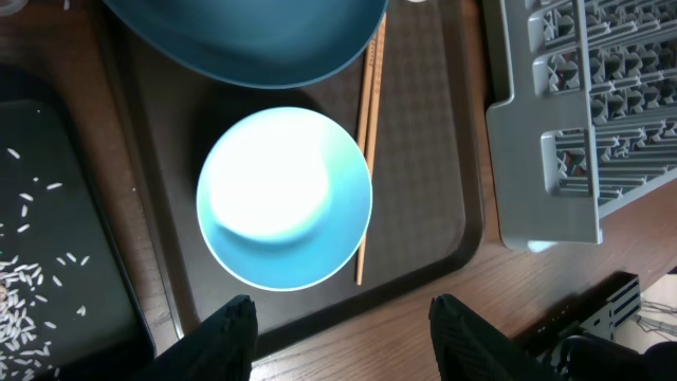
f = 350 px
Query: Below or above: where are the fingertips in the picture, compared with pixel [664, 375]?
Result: Above.
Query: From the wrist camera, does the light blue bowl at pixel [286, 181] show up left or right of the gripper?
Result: Left.
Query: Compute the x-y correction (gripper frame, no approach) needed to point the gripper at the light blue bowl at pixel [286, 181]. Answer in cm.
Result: 4.2 centimetres to the left / 3.7 centimetres down.
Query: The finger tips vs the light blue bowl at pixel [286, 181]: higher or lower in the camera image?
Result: Lower.
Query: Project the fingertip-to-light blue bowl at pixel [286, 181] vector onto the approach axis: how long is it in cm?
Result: About 16.9 centimetres.
